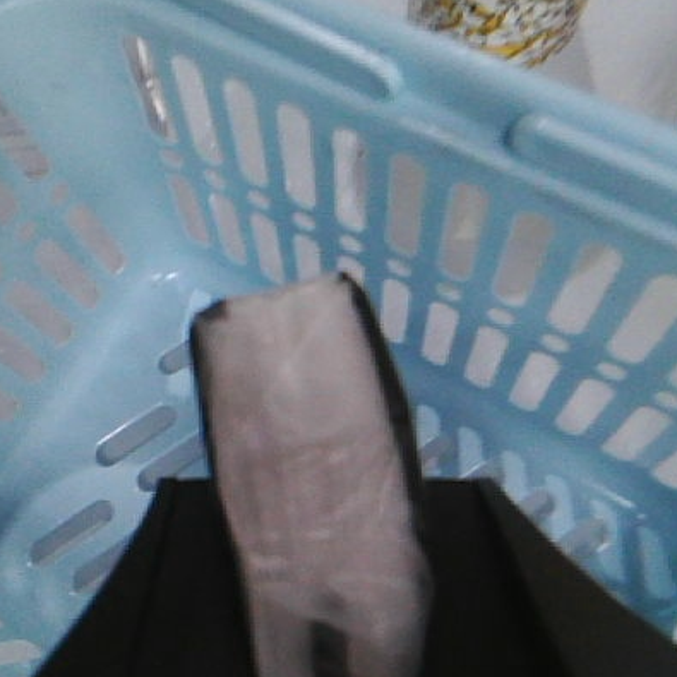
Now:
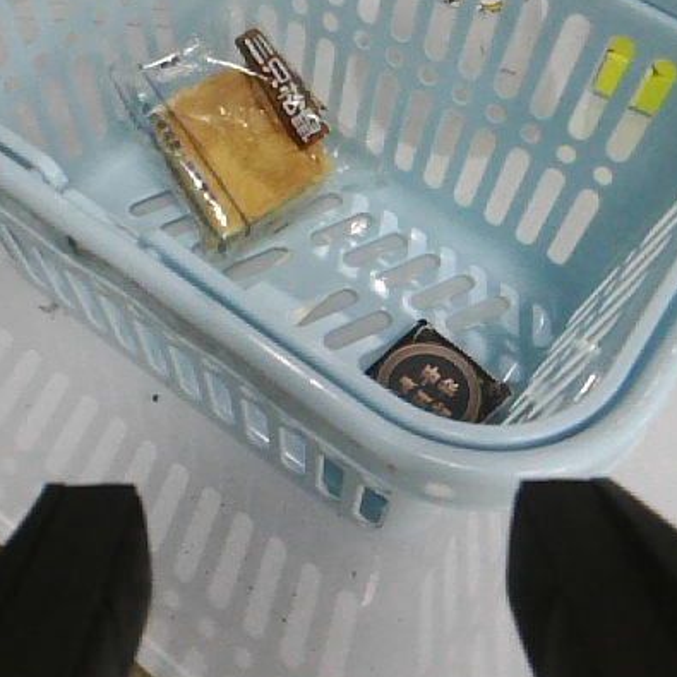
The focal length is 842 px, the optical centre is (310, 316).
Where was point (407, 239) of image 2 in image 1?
[456, 444]
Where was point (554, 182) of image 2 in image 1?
[655, 419]
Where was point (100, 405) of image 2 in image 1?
out of view
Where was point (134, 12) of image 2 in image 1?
[42, 244]
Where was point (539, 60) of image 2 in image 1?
[614, 308]
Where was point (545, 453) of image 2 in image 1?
out of view
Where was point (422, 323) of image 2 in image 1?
hidden
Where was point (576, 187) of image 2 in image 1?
out of view
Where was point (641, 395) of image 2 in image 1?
out of view
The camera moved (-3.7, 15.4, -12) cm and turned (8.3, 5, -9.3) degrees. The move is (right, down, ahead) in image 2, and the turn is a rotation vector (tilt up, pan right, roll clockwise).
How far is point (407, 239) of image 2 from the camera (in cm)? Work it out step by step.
Match in image 1: (456, 444)
Lens distortion: small
Without the rotation = (456, 444) rotated by (-8.3, -5, 9.3) degrees = (352, 587)
Disparity in y = 587 - 239 = 348 px
Pixels from centre = 587 - 316 = 271 px
Depth = (focal length * move down - pixels from centre * move ahead) / disparity = (842 * 15.4 - 271 * (-12)) / 348 = (12966.8 - (-3252)) / 348 = 16218.8 / 348 = 46.6 cm
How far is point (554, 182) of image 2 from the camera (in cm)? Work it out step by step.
Match in image 1: (655, 419)
Lens distortion: small
Without the rotation = (655, 419) rotated by (-8.3, -5, 9.3) degrees = (551, 590)
Disparity in y = 590 - 182 = 408 px
Pixels from centre = 590 - 316 = 274 px
Depth = (focal length * move down - pixels from centre * move ahead) / disparity = (842 * 15.4 - 274 * (-12)) / 408 = (12966.8 - (-3288)) / 408 = 16254.8 / 408 = 39.8 cm
